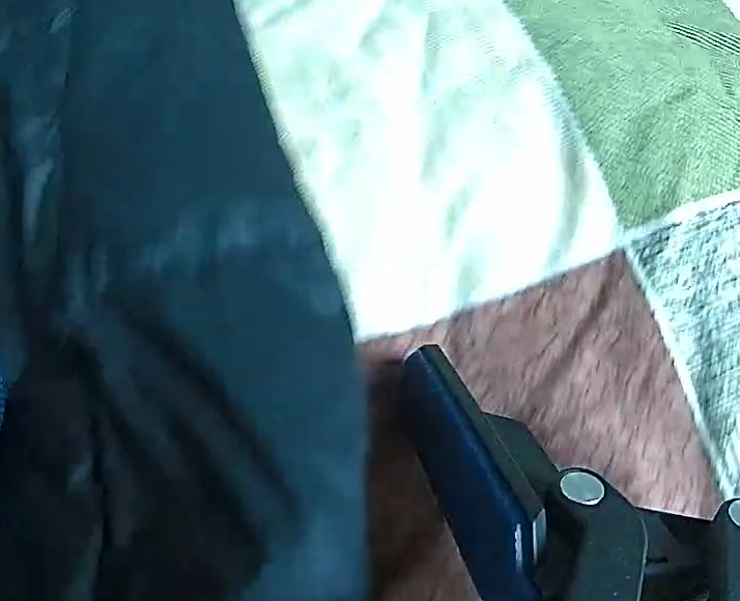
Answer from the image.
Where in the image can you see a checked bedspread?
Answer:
(559, 21)
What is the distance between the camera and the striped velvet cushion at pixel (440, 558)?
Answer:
I don't see the striped velvet cushion anywhere in the frame.
